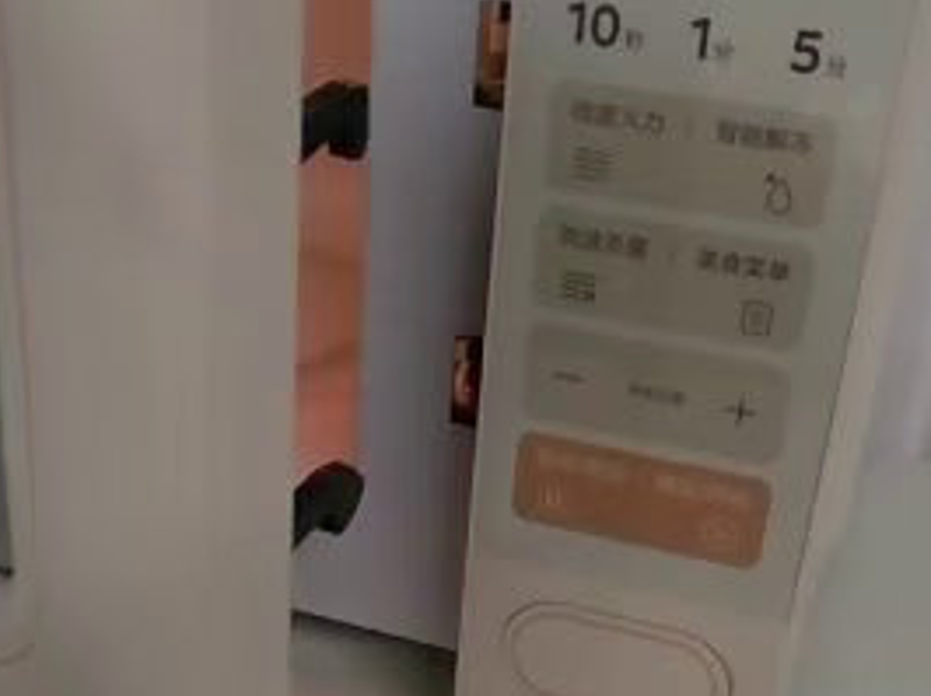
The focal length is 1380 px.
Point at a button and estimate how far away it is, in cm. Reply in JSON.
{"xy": [589, 659], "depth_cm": 34.0}
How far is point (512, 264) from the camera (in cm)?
30.2
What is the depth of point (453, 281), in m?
0.32
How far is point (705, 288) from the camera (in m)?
0.29
